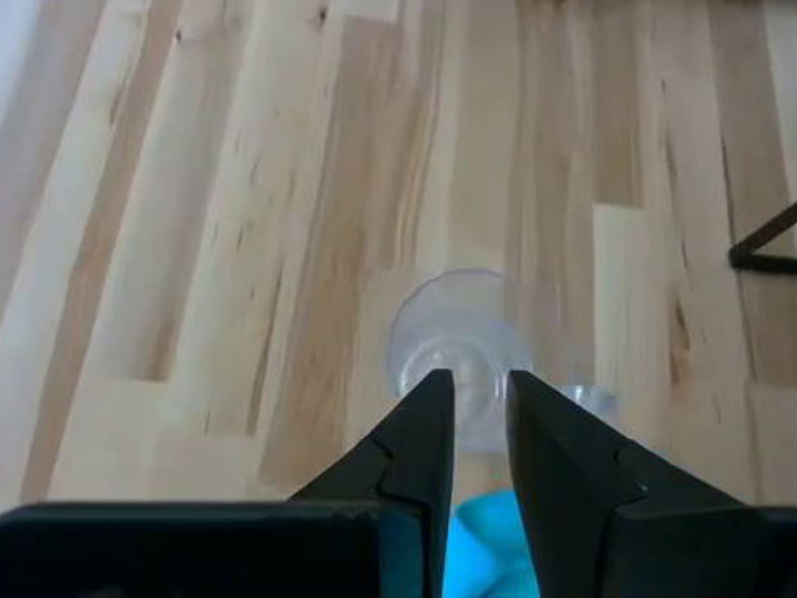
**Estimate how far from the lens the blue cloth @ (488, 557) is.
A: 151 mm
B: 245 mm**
B

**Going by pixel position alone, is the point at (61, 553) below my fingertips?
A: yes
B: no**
A

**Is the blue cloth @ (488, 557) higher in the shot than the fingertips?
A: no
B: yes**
A

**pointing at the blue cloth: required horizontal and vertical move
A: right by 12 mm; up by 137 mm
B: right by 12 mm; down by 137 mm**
B

